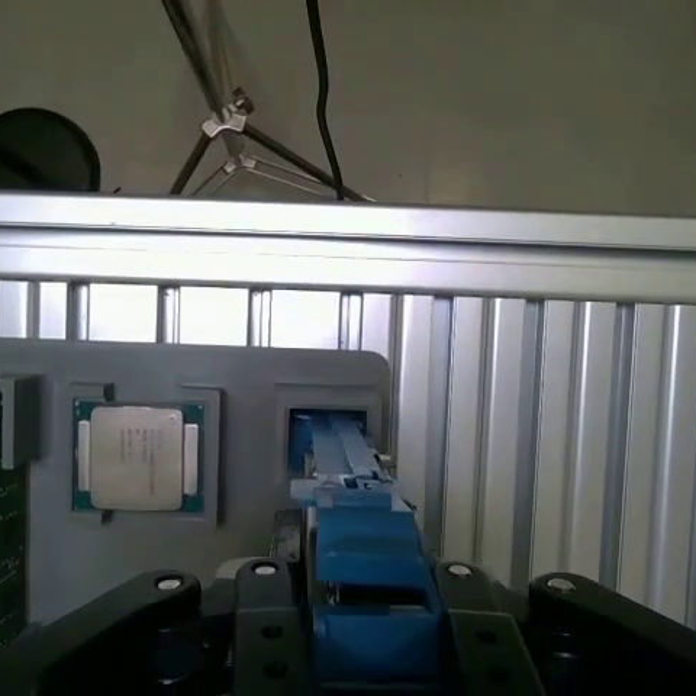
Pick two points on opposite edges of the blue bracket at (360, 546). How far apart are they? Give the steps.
Actual size ≈ 2.2 cm
Opposite edges: (314, 553), (419, 539)
Size in pixels = √((419 − 314)² + (553 − 539)²) = 106 px
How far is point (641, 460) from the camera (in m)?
0.254
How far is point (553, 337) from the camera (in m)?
0.252
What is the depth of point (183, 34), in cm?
48.1
